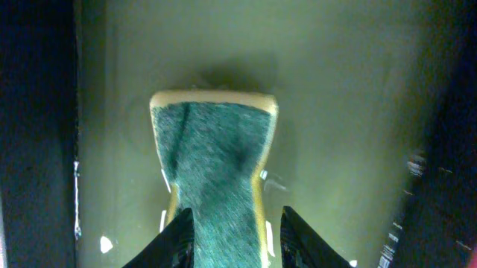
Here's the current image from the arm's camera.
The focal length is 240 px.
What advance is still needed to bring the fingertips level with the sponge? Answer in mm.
25 mm
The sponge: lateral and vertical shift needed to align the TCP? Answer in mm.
10 mm to the left / 30 mm up
